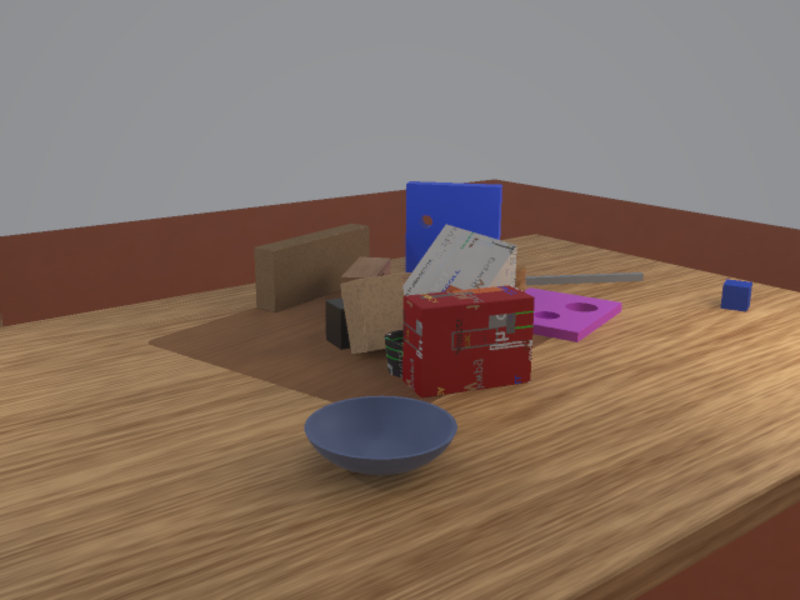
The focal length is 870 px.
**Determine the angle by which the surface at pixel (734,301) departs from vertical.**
Approximately 0 degrees.

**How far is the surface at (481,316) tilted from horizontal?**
Approximately 90 degrees.

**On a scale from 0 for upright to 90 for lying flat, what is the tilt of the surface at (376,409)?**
Approximately 35 degrees.

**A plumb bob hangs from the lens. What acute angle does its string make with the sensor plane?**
Approximately 16 degrees.

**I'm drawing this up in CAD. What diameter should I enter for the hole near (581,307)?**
Approximately 39 mm.

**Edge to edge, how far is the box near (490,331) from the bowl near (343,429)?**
Approximately 68 mm.

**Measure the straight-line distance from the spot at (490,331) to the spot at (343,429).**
Approximately 180 mm.

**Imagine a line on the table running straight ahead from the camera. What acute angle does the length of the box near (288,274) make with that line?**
Approximately 35 degrees.

